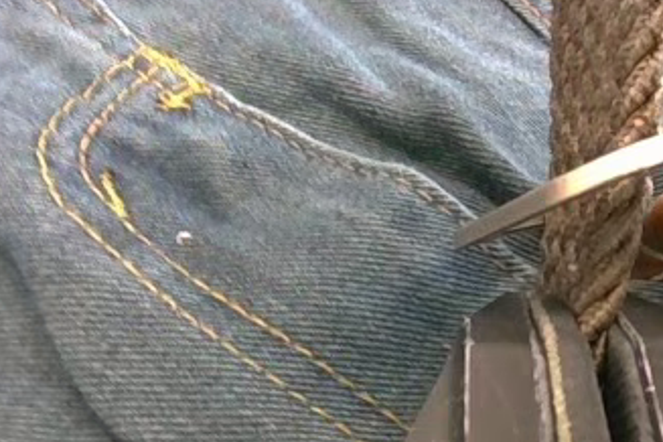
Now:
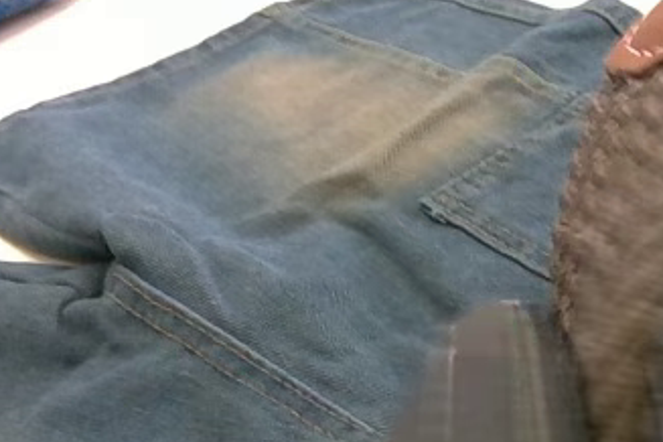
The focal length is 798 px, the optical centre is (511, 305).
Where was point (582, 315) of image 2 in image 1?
moved
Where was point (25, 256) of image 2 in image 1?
out of view
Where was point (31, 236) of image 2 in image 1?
out of view
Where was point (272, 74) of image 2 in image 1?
out of view
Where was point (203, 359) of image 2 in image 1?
out of view
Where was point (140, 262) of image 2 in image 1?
out of view
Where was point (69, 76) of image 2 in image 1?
out of view
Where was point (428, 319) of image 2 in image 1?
out of view
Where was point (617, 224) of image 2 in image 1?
moved
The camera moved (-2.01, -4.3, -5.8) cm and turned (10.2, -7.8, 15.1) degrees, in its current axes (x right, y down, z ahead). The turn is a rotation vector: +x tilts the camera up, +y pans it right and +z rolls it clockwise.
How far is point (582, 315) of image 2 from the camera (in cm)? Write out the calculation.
Same point in image 1: it moved, so can't triangulate
Depth by eye ≈ 7.4 cm
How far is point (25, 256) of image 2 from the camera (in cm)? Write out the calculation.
Same point in image 1: out of view, so can't triangulate
Depth by eye ≈ 29.9 cm
